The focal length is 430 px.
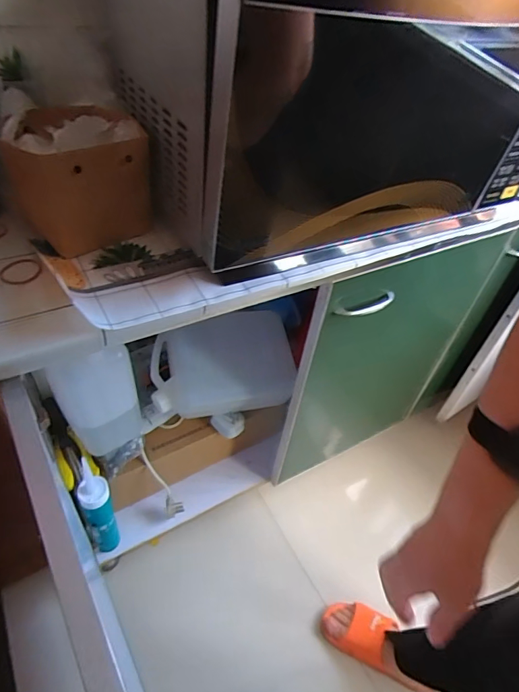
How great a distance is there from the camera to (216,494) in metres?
0.957

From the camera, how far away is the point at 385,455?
113.9 cm

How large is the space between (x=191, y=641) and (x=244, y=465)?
13.86 inches

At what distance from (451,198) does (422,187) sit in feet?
0.231

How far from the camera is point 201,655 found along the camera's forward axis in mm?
869

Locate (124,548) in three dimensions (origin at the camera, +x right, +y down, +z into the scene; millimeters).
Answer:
(-265, 395, 856)

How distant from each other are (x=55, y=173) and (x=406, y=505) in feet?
3.431

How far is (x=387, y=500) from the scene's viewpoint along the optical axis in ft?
3.615

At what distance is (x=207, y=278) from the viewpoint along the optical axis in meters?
0.484

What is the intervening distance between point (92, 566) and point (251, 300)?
628mm

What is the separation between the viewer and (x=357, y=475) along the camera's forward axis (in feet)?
3.677

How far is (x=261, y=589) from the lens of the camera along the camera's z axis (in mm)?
972

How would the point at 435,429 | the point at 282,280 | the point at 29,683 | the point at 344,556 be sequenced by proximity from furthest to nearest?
the point at 435,429, the point at 344,556, the point at 29,683, the point at 282,280

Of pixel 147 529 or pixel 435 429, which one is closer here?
pixel 147 529

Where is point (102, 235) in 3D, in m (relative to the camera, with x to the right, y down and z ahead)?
(-0.187, -0.132, 0.501)

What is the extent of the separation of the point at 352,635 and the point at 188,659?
323mm

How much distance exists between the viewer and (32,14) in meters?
0.487

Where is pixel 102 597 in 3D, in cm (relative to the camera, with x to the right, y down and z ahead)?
(-27.7, 44.2, 77.2)

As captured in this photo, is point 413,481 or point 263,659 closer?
point 263,659

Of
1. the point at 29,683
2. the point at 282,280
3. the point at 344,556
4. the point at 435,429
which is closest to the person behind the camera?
the point at 282,280

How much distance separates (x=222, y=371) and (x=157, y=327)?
39.8cm

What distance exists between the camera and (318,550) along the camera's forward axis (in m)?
1.039

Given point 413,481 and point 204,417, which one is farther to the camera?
point 413,481
